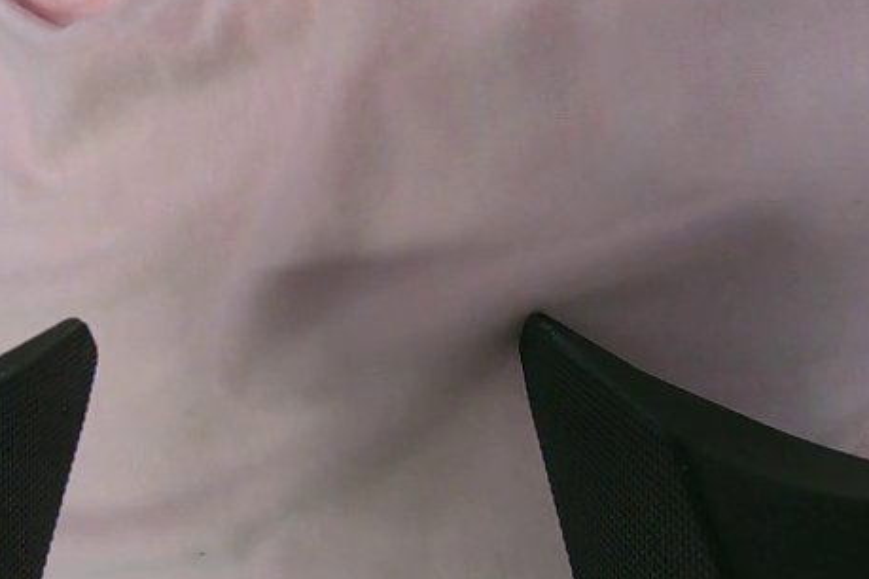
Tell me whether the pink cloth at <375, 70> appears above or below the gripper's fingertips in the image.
above

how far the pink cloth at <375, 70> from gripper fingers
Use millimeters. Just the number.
58

